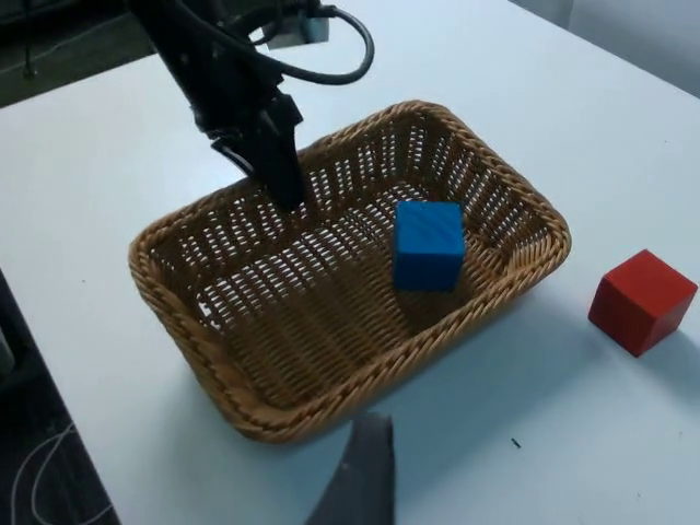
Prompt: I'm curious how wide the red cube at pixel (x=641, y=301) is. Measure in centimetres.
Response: around 7.1 cm

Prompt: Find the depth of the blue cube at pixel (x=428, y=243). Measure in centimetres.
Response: around 51.3 cm

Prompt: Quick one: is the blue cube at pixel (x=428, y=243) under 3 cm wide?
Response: no

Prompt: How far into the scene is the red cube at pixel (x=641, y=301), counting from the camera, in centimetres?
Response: around 48.5 cm

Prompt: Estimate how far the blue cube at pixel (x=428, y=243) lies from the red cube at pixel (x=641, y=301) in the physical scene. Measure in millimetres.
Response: around 159 mm

